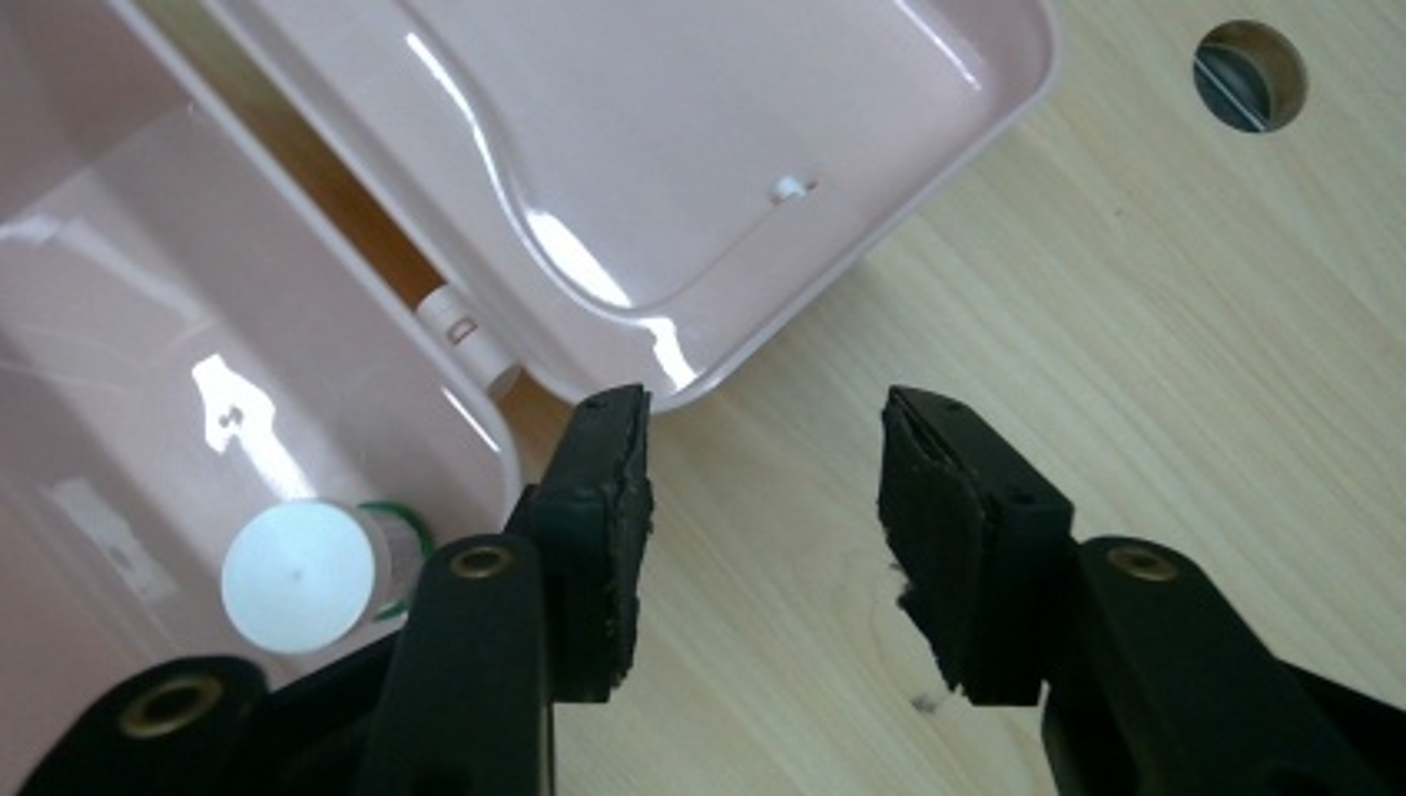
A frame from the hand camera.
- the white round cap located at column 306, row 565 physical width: 40mm
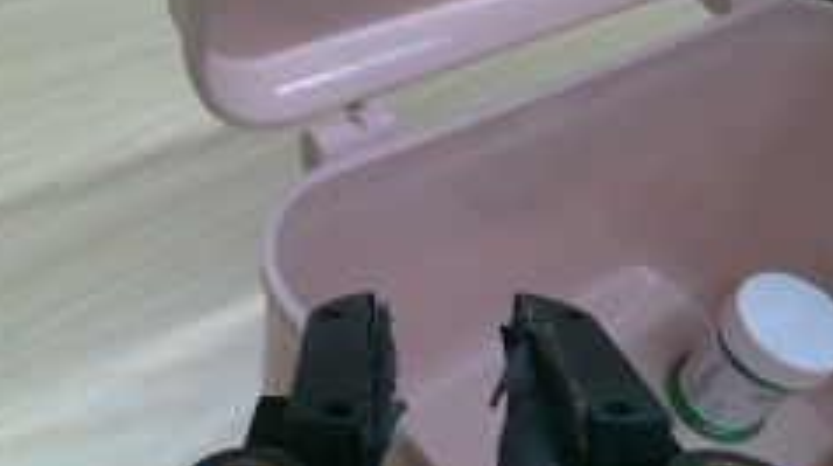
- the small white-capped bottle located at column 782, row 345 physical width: 33mm
